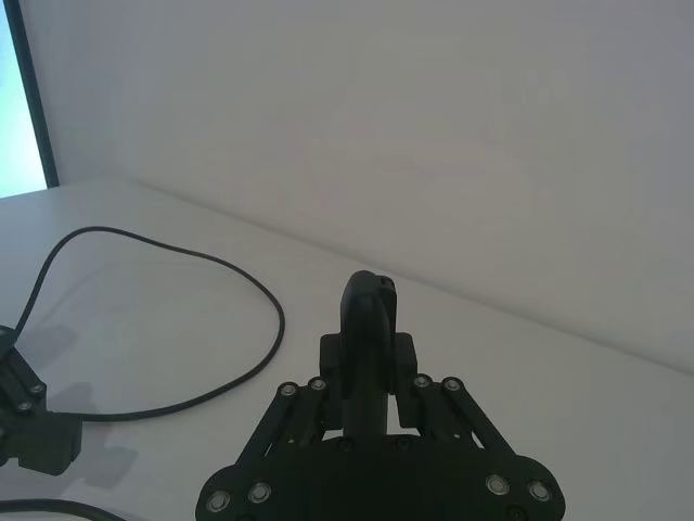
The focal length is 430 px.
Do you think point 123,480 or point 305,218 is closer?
point 123,480

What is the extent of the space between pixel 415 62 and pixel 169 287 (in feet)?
1.23

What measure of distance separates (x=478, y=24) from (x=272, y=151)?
0.32 metres

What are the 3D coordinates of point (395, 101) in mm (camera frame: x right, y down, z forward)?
(55, -189, 505)

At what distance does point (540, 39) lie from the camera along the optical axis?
40.9 cm

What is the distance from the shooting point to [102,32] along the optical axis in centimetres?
71.7

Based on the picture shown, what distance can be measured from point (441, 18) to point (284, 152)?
0.900 feet

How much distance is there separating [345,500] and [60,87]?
3.423 ft

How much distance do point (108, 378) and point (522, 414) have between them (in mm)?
363

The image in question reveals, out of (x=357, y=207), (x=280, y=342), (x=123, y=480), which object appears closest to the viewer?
(x=123, y=480)

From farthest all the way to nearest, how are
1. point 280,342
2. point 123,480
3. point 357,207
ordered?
point 357,207
point 280,342
point 123,480

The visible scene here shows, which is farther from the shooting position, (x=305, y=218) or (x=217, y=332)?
(x=305, y=218)

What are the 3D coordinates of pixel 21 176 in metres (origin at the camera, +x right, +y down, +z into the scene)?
(-0.836, -0.214, 1.074)

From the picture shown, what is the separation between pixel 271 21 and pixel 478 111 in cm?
29.1

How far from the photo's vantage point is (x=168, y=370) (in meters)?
0.37

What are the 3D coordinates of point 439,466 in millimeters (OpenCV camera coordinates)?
(23, 52, 106)

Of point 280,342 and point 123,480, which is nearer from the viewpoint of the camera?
point 123,480

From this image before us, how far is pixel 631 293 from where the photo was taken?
0.46 meters

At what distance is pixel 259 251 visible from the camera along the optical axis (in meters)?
0.57

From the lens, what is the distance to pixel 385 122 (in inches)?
20.51

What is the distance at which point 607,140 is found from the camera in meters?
0.41

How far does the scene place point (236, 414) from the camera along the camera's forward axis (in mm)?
334

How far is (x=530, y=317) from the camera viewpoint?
52.9cm
